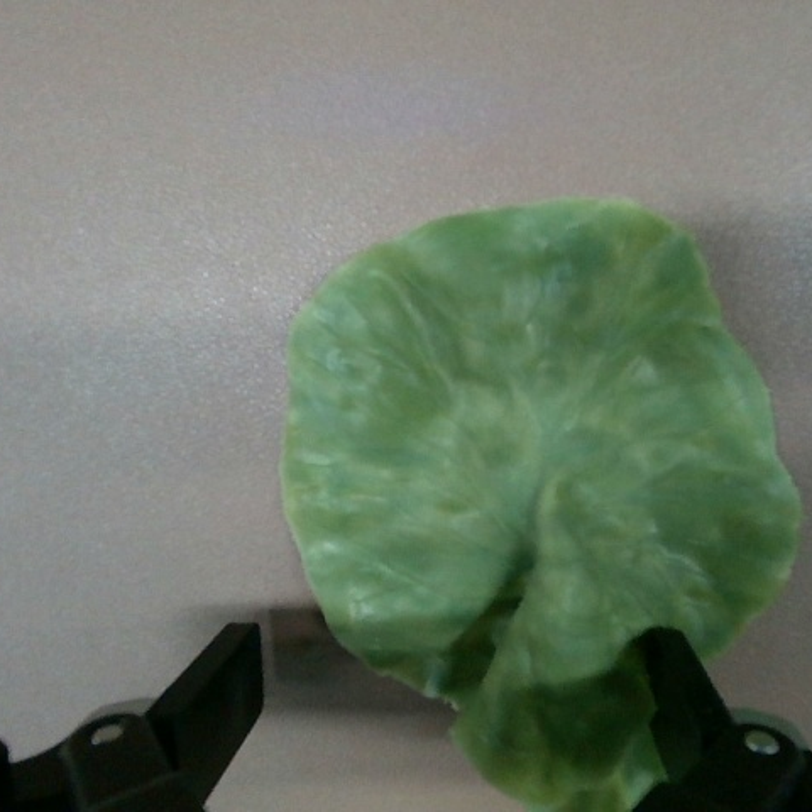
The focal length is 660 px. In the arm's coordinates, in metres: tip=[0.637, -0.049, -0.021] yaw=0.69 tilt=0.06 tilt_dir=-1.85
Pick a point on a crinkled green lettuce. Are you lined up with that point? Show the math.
Crinkled green lettuce: pixel (533, 474)
Where the gripper would land: (454, 661)
Error right in the image ~ 0.020 m
Error up in the image ~ 0.052 m
Image right, in the arm's axes = (cos(yaw), sin(yaw)) = (cos(0.69), sin(0.69)) = (0.771, 0.637)
Image up, in the arm's axes = (-sin(yaw), cos(yaw)) = (-0.637, 0.771)
Move = error right * image right + error up * image up = 0.020 * (0.771, 0.637) + 0.052 * (-0.637, 0.771) = (-0.018, 0.053) m
Goal = tip + move = (0.637, -0.049) + (-0.018, 0.053) = (0.619, 0.004) m
Length of the move = sqrt((-0.018)**2 + 0.053**2) = 0.056 m
Lined up (within 0.02 m)? 0.056 >= 0.02, so no
